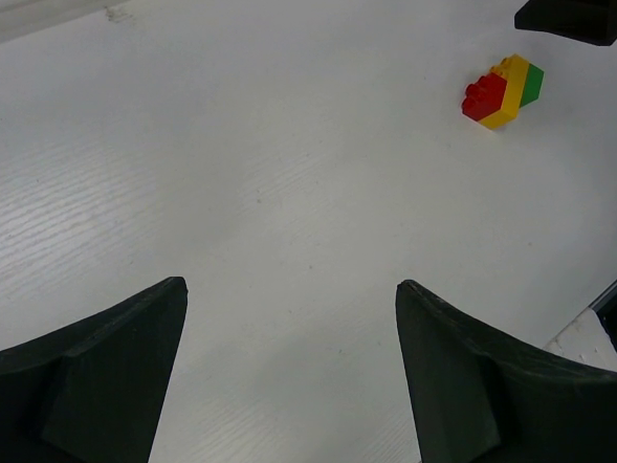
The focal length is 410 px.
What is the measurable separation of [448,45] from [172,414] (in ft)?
1.347

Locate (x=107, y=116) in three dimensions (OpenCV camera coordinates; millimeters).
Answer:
(-148, -84, 298)

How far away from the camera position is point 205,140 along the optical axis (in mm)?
319

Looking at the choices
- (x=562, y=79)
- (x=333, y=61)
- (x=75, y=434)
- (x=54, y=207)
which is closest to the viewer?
(x=75, y=434)

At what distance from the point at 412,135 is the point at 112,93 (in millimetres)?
254

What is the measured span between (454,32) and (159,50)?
0.926ft

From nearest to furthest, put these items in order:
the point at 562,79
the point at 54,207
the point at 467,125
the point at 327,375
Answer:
the point at 54,207, the point at 327,375, the point at 467,125, the point at 562,79

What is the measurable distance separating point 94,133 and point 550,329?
0.445m

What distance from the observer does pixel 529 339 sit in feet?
1.300

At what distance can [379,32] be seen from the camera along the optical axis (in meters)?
0.382

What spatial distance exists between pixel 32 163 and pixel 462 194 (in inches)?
13.97

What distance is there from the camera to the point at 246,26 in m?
0.341

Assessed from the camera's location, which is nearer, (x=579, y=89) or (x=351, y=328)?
(x=351, y=328)

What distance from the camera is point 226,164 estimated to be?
1.057ft

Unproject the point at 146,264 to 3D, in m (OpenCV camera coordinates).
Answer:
(-0.118, 0.024, 0.295)

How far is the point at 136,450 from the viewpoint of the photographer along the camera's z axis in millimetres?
106

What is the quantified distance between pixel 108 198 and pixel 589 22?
1.179ft

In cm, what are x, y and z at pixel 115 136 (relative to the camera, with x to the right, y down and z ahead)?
(-14.1, -6.9, 29.8)

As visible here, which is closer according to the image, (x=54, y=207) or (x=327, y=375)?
(x=54, y=207)

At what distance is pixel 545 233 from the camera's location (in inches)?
16.45

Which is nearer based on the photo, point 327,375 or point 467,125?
point 327,375

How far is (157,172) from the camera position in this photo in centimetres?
30.5

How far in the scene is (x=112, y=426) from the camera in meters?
0.093
